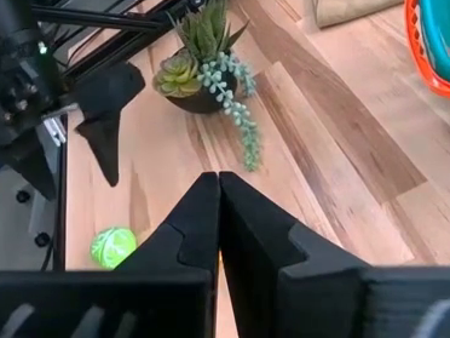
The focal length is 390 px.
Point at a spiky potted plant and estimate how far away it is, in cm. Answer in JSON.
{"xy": [198, 75], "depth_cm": 47.0}
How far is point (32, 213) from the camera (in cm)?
212.3
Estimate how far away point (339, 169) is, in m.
0.38
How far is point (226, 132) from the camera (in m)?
0.49
